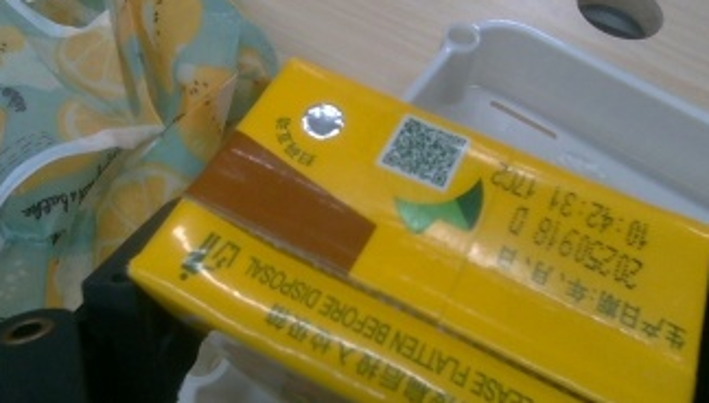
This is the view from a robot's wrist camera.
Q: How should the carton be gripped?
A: Grip it gently by its sides so it doesn't get crushed or leak.
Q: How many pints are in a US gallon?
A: There are eight pints in a US gallon.
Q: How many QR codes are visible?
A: Just one
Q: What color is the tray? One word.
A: White
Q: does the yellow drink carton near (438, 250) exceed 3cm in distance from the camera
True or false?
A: true
